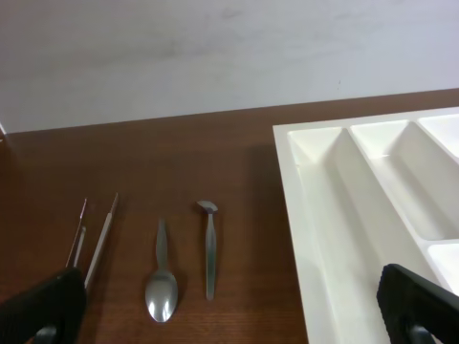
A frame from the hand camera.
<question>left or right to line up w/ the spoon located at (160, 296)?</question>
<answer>left</answer>
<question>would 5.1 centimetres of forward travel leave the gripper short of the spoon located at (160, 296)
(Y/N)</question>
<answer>Y</answer>
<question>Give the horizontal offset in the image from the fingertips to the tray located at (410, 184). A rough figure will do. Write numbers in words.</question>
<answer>right twenty-one centimetres</answer>
